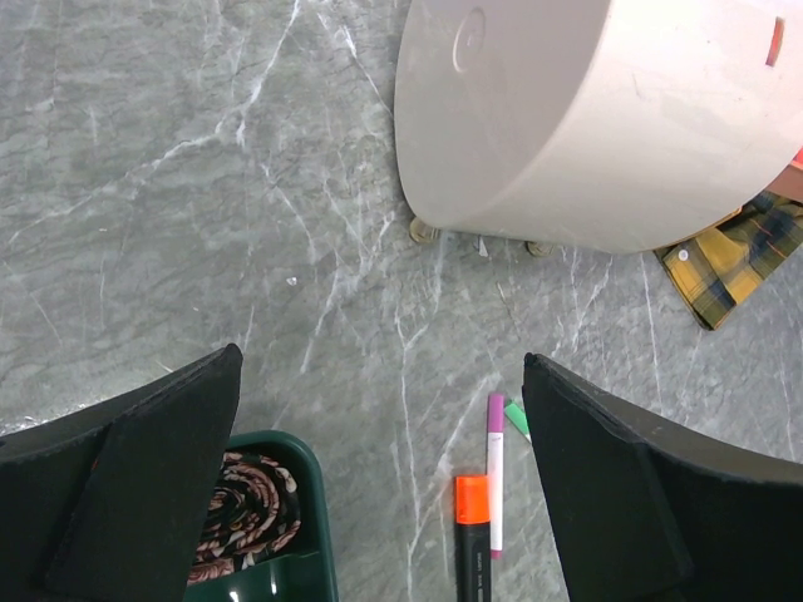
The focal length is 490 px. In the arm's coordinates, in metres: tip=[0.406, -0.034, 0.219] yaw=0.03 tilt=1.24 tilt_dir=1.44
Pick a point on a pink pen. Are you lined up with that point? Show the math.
Pink pen: pixel (494, 469)
Where the gripper would land if lowered straight down: (263, 417)
Error right in the picture ≈ 0.180 m
Error up in the picture ≈ -0.031 m
Picture right, in the arm's axes = (cos(yaw), sin(yaw)) = (cos(0.03), sin(0.03)) = (1.000, 0.030)
Picture up, in the arm's axes = (-sin(yaw), cos(yaw)) = (-0.030, 1.000)
Move = error right × picture right + error up × picture up = 0.180 × (1.000, 0.030) + (-0.031) × (-0.030, 1.000) = (0.181, -0.026) m
Target = tip + move = (0.406, -0.034) + (0.181, -0.026) = (0.587, -0.060) m
Distance to move = √(0.181² + (-0.026)²) = 0.183 m
Lined up (within 0.02 m)? 0.183 ≥ 0.02, so no
